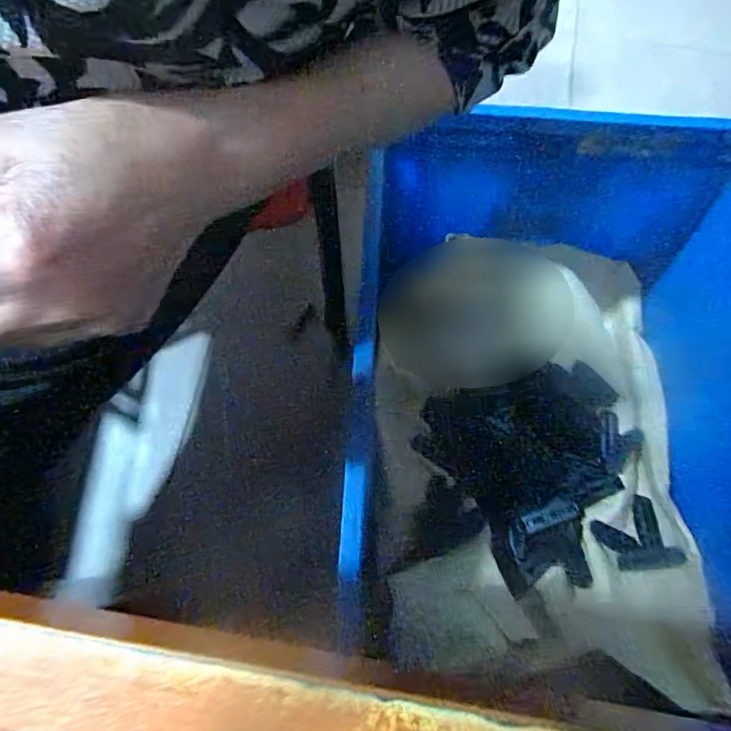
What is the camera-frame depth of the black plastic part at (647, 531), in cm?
62.8
